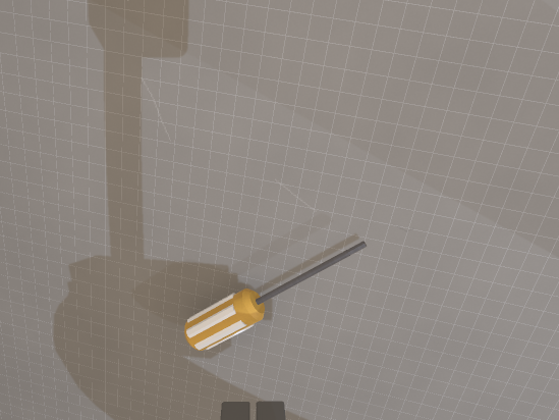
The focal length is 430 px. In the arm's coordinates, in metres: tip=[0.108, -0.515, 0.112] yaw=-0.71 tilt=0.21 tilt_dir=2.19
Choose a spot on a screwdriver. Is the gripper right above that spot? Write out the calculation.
Screwdriver: pixel (242, 309)
Spot straight below the gripper: (289, 272)
Offset right in the image ≈ -0.022 m
Offset up in the image ≈ -0.015 m
Image right, in the arm's axes = (cos(yaw), sin(yaw)) = (cos(-0.71), sin(-0.71)) = (0.758, -0.652)
Image up, in the arm's axes = (-sin(yaw), cos(yaw)) = (0.652, 0.758)
Move = offset right × image right + offset up × image up = -0.022 × (0.758, -0.652) + (-0.015) × (0.652, 0.758) = (-0.026, 0.003) m
Target = tip + move = (0.108, -0.515) + (-0.026, 0.003) = (0.082, -0.512) m
Distance to move = √((-0.026)² + 0.003²) = 0.026 m
Lined up (within 0.02 m)? 0.026 ≥ 0.02, so no
